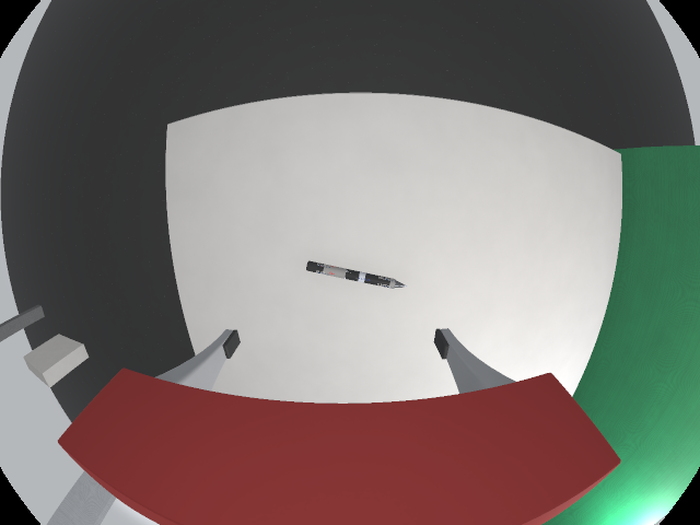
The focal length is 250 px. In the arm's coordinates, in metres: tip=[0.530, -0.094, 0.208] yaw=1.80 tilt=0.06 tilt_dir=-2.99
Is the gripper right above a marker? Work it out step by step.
Marker: pixel (353, 275)
Where the gripper would land: (343, 256)
Gap right in the picture ≈ 0.012 m
Gap up in the picture ≈ -0.022 m
Picture right, in the arm's axes = (cos(yaw), sin(yaw)) = (cos(1.80), sin(1.80)) = (-0.227, 0.974)
Picture up, in the arm's axes = (-sin(yaw), cos(yaw)) = (-0.974, -0.227)
Move = gap right × picture right + gap up × picture up = 0.012 × (-0.227, 0.974) + (-0.022) × (-0.974, -0.227) = (0.019, 0.017) m
New position = tip + move = (0.530, -0.094) + (0.019, 0.017) = (0.549, -0.077) m
Distance to move = √(0.019² + 0.017²) = 0.025 m
Lined up (within 0.02 m)? 0.025 ≥ 0.02, so no
